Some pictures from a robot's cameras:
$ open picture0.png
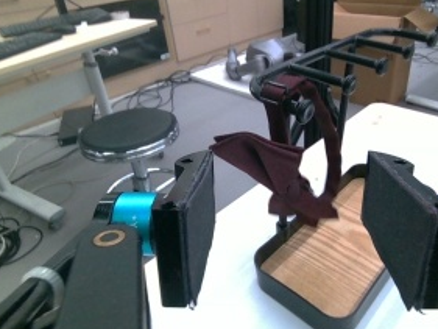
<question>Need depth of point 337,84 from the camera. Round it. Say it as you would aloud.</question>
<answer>twenty-one centimetres</answer>
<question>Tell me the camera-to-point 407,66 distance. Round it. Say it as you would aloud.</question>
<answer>one hundred eighty-eight centimetres</answer>
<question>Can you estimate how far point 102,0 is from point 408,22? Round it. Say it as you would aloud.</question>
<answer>one hundred eighty-two centimetres</answer>
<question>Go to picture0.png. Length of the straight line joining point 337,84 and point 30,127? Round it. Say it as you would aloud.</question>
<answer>two hundred thirty-eight centimetres</answer>
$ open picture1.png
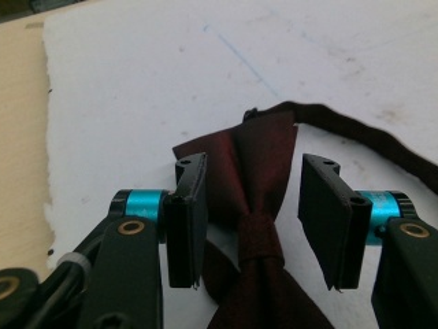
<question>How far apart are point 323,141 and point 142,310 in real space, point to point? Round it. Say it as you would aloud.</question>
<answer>thirteen centimetres</answer>
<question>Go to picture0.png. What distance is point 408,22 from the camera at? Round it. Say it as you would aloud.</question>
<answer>one hundred sixty centimetres</answer>
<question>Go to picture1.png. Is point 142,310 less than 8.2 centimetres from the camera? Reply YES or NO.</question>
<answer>YES</answer>
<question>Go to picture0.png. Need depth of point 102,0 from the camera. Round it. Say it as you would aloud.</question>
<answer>two hundred twenty centimetres</answer>
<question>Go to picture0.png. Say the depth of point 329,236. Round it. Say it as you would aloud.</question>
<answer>thirty-three centimetres</answer>
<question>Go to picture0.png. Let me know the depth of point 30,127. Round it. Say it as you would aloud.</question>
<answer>two hundred twenty-three centimetres</answer>
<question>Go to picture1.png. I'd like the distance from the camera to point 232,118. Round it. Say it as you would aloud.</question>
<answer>seventeen centimetres</answer>
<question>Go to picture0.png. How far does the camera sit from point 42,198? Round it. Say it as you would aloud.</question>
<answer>one hundred fifty-nine centimetres</answer>
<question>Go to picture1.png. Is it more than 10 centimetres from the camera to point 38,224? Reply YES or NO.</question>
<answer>YES</answer>
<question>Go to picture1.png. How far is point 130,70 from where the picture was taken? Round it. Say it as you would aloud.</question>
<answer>twenty-two centimetres</answer>
